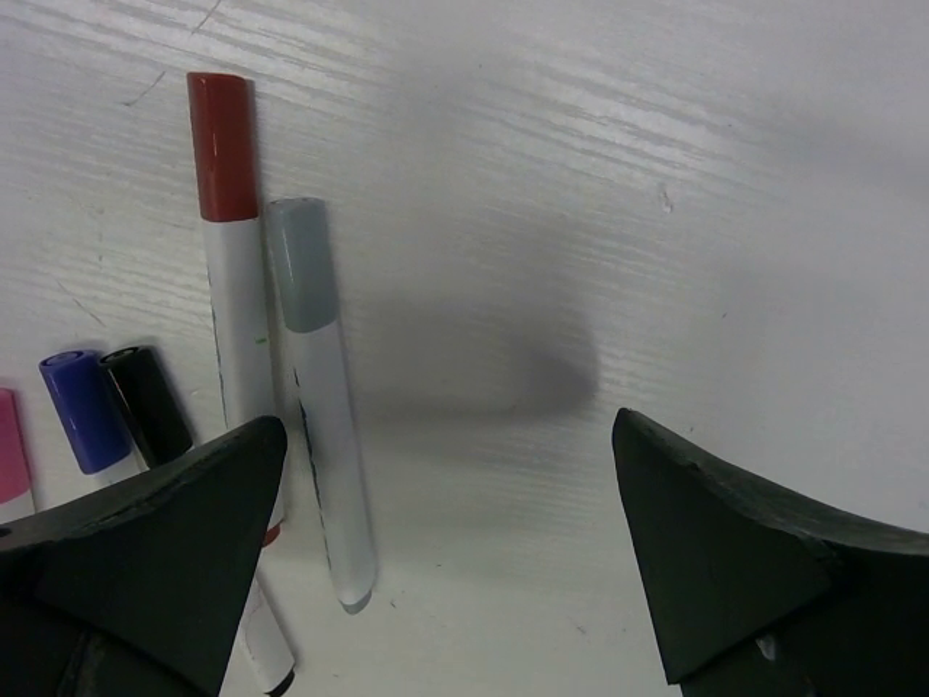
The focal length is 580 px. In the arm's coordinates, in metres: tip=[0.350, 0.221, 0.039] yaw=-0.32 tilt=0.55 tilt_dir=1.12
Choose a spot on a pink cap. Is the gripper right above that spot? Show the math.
Pink cap: at (15, 471)
Where the gripper would land: (445, 408)
Offset right in the image ≈ -0.115 m
Offset up in the image ≈ -0.012 m
Image right, in the arm's axes = (cos(yaw), sin(yaw)) = (cos(-0.32), sin(-0.32)) = (0.949, -0.315)
Image up, in the arm's axes = (-sin(yaw), cos(yaw)) = (0.315, 0.949)
Move = offset right · image right + offset up · image up = -0.115 · (0.949, -0.315) + (-0.012) · (0.315, 0.949) = (-0.113, 0.025) m
Goal = tip + move = (0.350, 0.221) + (-0.113, 0.025) = (0.237, 0.246) m
Distance to move = √((-0.113)² + 0.025²) = 0.116 m
Lined up (within 0.02 m)? 0.116 ≥ 0.02, so no
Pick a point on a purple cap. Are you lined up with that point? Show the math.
Purple cap: at (76, 381)
Where the gripper would land: (445, 408)
Offset right in the image ≈ -0.091 m
Offset up in the image ≈ 0.015 m
Image right, in the arm's axes = (cos(yaw), sin(yaw)) = (cos(-0.32), sin(-0.32)) = (0.949, -0.315)
Image up, in the arm's axes = (-sin(yaw), cos(yaw)) = (0.315, 0.949)
Move = offset right · image right + offset up · image up = -0.091 · (0.949, -0.315) + 0.015 · (0.315, 0.949) = (-0.082, 0.043) m
Goal = tip + move = (0.350, 0.221) + (-0.082, 0.043) = (0.268, 0.264) m
Distance to move = √((-0.082)² + 0.043²) = 0.093 m
Lined up (within 0.02 m)? 0.093 ≥ 0.02, so no
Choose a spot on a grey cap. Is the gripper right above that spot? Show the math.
Grey cap: at (295, 221)
Where the gripper would land: (445, 408)
Offset right in the image ≈ -0.034 m
Offset up in the image ≈ 0.052 m
Image right, in the arm's axes = (cos(yaw), sin(yaw)) = (cos(-0.32), sin(-0.32)) = (0.949, -0.315)
Image up, in the arm's axes = (-sin(yaw), cos(yaw)) = (0.315, 0.949)
Move = offset right · image right + offset up · image up = -0.034 · (0.949, -0.315) + 0.052 · (0.315, 0.949) = (-0.016, 0.060) m
Goal = tip + move = (0.350, 0.221) + (-0.016, 0.060) = (0.334, 0.281) m
Distance to move = √((-0.016)² + 0.060²) = 0.062 m
Lined up (within 0.02 m)? 0.062 ≥ 0.02, so no
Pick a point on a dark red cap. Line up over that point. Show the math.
Dark red cap: at (221, 98)
Where the gripper would land: (445, 408)
Offset right in the image ≈ -0.046 m
Offset up in the image ≈ 0.079 m
Image right, in the arm's axes = (cos(yaw), sin(yaw)) = (cos(-0.32), sin(-0.32)) = (0.949, -0.315)
Image up, in the arm's axes = (-sin(yaw), cos(yaw)) = (0.315, 0.949)
Move = offset right · image right + offset up · image up = -0.046 · (0.949, -0.315) + 0.079 · (0.315, 0.949) = (-0.019, 0.089) m
Goal = tip + move = (0.350, 0.221) + (-0.019, 0.089) = (0.331, 0.310) m
Distance to move = √((-0.019)² + 0.089²) = 0.091 m
Already lined up (within 0.02 m)? 0.091 ≥ 0.02, so no
